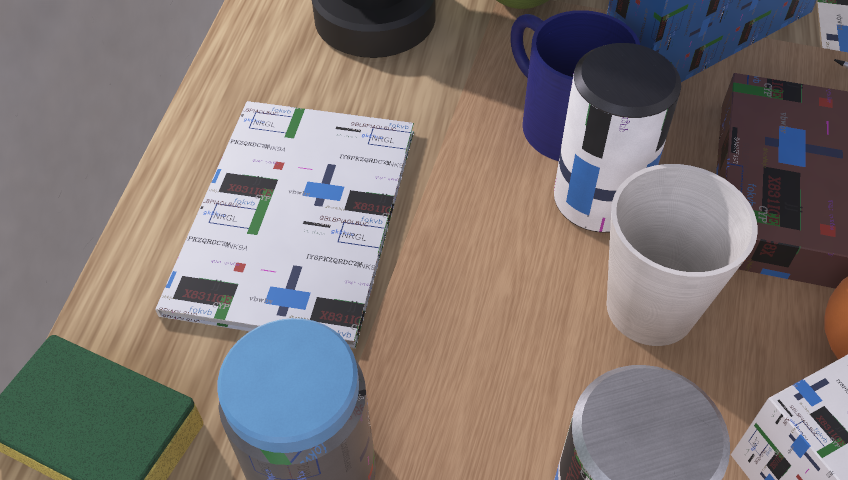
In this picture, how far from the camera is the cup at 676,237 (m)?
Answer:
About 0.570 metres.
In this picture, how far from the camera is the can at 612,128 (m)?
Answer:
About 0.538 metres.
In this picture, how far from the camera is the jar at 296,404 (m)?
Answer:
About 0.412 metres.
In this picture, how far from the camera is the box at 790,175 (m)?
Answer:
About 0.607 metres.
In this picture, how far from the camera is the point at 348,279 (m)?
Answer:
About 0.591 metres.
